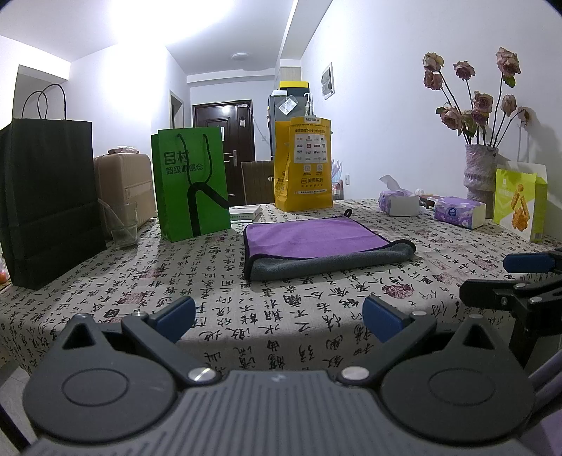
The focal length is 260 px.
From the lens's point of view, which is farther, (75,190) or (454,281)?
(75,190)

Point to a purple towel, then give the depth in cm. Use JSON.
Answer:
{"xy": [309, 241], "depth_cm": 53.7}

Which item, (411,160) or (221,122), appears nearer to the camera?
(411,160)

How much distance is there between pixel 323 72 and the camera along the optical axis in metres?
2.508

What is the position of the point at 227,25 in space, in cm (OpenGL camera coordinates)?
(-65.5, 264.7, -248.9)

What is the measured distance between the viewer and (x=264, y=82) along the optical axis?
4.494m

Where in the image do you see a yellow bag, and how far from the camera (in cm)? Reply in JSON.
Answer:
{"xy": [303, 164], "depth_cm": 80.9}

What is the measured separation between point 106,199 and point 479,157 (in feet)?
3.599

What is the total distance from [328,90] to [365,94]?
90.5cm

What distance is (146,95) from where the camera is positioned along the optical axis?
2517mm

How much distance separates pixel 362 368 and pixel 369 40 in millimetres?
2013

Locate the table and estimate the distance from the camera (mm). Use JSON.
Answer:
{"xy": [210, 280], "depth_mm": 391}

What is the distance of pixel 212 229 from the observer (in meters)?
0.657

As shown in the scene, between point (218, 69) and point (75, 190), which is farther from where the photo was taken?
point (218, 69)

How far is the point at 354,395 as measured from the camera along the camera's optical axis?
50mm

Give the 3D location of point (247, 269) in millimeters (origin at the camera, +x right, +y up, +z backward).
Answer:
(-47, -51, -379)

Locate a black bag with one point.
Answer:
(45, 200)

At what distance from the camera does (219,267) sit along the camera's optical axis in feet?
1.442

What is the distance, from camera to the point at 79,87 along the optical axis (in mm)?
2274

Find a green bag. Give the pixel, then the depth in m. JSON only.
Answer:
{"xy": [191, 182], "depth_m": 0.598}

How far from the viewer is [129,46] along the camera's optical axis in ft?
7.503

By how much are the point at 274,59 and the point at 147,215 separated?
4202mm

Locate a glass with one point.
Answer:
[120, 224]
